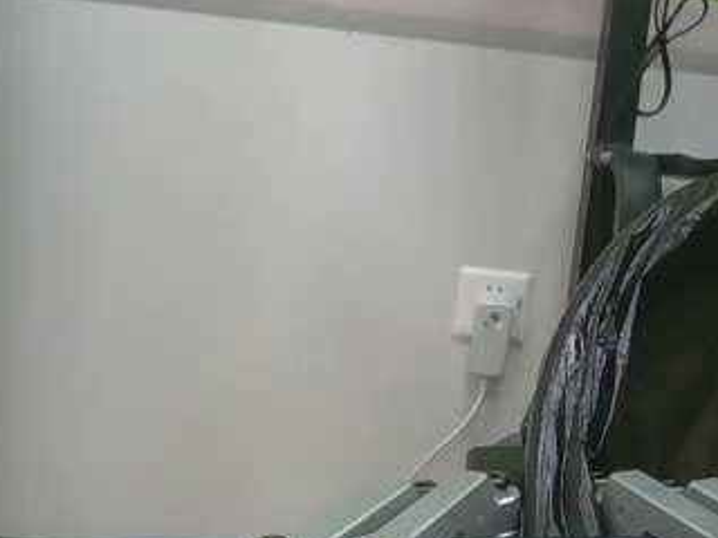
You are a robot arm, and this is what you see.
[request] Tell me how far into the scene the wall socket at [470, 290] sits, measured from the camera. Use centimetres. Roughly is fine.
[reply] 104 centimetres
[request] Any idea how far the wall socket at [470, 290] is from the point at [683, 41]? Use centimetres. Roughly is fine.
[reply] 39 centimetres
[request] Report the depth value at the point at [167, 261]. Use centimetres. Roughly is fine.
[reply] 106 centimetres
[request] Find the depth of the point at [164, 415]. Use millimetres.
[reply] 1083 millimetres
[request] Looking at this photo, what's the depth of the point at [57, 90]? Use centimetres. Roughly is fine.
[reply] 104 centimetres
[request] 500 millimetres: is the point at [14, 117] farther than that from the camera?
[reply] Yes
